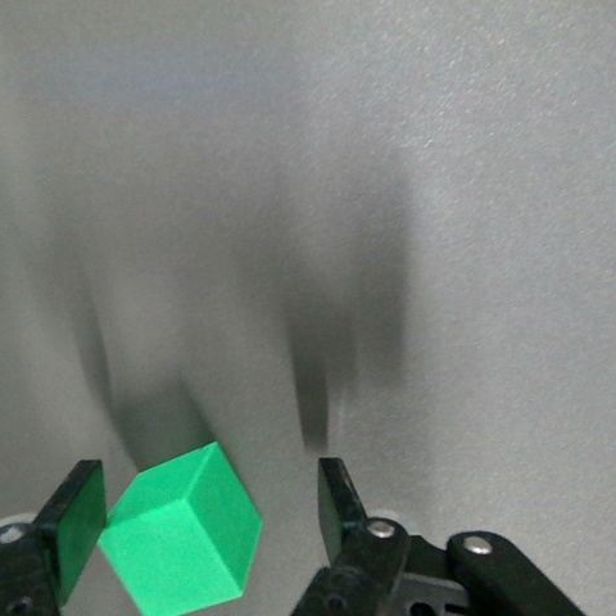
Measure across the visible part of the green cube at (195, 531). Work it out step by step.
True size ≈ 4.7 cm
Edges: (118, 575), (250, 500)
Size in the image = √((250 - 118)² + (575 - 500)²) = 152 px
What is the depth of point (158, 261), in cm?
16.1
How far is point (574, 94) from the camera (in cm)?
12.7
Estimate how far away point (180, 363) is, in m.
0.167
